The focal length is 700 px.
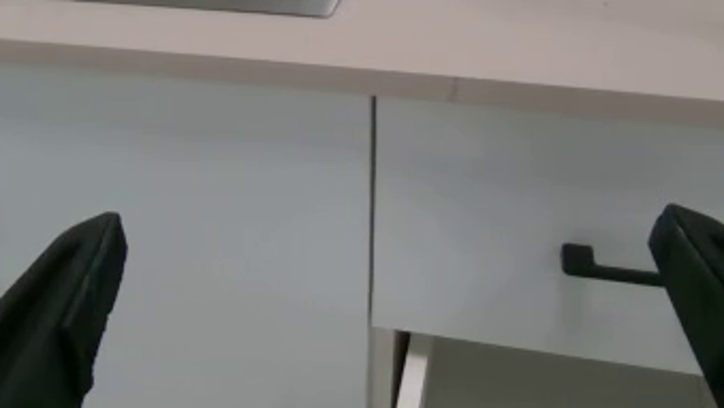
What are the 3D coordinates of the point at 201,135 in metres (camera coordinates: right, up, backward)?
(-0.114, 0.047, -0.495)

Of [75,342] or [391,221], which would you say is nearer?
[75,342]

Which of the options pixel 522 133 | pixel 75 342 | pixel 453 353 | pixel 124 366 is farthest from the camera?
pixel 453 353

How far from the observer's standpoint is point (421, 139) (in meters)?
0.465

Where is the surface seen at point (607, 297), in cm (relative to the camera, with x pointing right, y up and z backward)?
(18.0, -7.0, -51.7)

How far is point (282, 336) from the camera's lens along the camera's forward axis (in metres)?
0.606

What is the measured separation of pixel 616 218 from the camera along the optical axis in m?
0.475

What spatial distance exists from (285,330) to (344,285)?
8.4 centimetres

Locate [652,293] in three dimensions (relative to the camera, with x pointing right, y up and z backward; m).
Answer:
(0.209, -0.066, -0.506)

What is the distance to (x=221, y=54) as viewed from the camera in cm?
44.1

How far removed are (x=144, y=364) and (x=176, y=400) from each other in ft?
0.187

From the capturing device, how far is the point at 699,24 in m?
0.486

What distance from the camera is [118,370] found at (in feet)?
2.238

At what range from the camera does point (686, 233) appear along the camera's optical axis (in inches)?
4.93

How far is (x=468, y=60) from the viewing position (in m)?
0.436

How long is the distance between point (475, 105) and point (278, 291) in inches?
9.19

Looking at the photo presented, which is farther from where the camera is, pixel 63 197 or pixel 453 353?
pixel 453 353

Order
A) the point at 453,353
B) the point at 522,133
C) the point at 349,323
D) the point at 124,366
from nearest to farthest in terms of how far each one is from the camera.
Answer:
the point at 522,133 → the point at 349,323 → the point at 124,366 → the point at 453,353

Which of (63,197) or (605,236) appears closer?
(605,236)

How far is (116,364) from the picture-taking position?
675mm

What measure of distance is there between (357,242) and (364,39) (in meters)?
0.150

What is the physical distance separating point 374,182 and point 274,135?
77mm

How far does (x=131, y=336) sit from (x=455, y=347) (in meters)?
0.354
